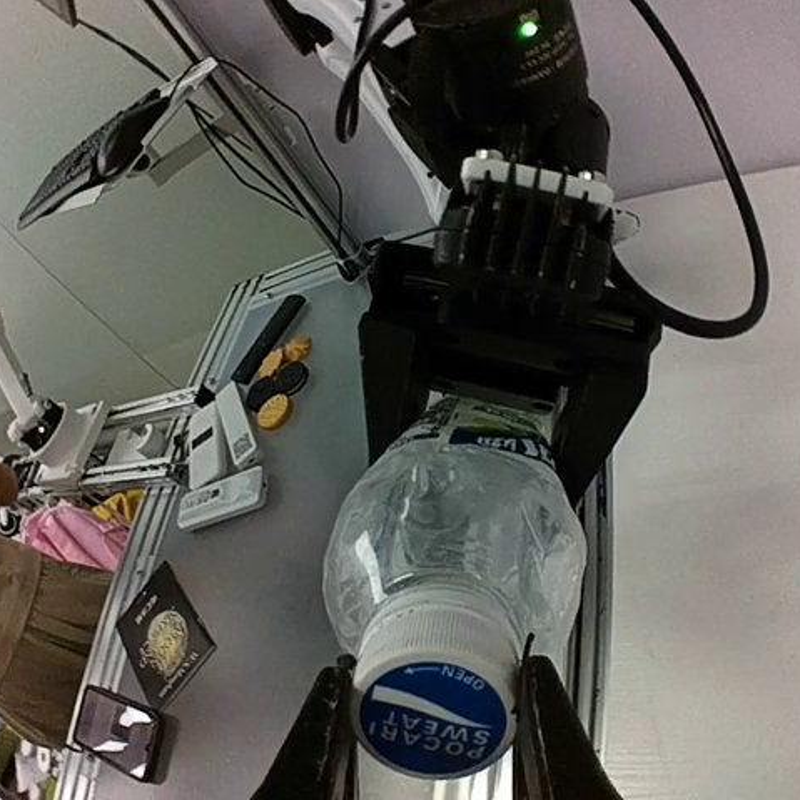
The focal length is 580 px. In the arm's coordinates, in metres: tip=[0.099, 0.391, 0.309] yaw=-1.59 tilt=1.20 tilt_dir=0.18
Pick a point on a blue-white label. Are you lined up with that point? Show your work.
Blue-white label: pixel (433, 717)
Where the gripper would land if it went straight down: (430, 693)
Offset right in the image: about 0.004 m
Offset up in the image: about -0.006 m
Image right, in the arm's axes = (cos(yaw), sin(yaw)) = (cos(-1.59), sin(-1.59)) = (-0.019, -1.000)
Image up, in the arm's axes = (-sin(yaw), cos(yaw)) = (1.000, -0.019)
Move = offset right * image right + offset up * image up = 0.004 * (-0.019, -1.000) + (-0.006) * (1.000, -0.019) = (-0.006, -0.004) m
Target = tip + move = (0.099, 0.391) + (-0.006, -0.004) = (0.093, 0.387) m
Distance to move = sqrt((-0.006)^2 + (-0.004)^2) = 0.007 m
Lined up (within 0.02 m)? 0.007 < 0.02, so yes
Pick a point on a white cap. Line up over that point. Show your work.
White cap: pixel (436, 673)
Where the gripper would land if it went straight down: (430, 693)
Offset right in the image: about 0.007 m
Offset up in the image: about 0.001 m
Image right, in the arm's axes = (cos(yaw), sin(yaw)) = (cos(-1.59), sin(-1.59)) = (-0.019, -1.000)
Image up, in the arm's axes = (-sin(yaw), cos(yaw)) = (1.000, -0.019)
Move = offset right * image right + offset up * image up = 0.007 * (-0.019, -1.000) + 0.001 * (1.000, -0.019) = (0.001, -0.007) m
Target = tip + move = (0.099, 0.391) + (0.001, -0.007) = (0.100, 0.384) m
Distance to move = sqrt(0.001^2 + (-0.007)^2) = 0.007 m
Lined up before the move (within 0.02 m)? 0.007 < 0.02, so yes
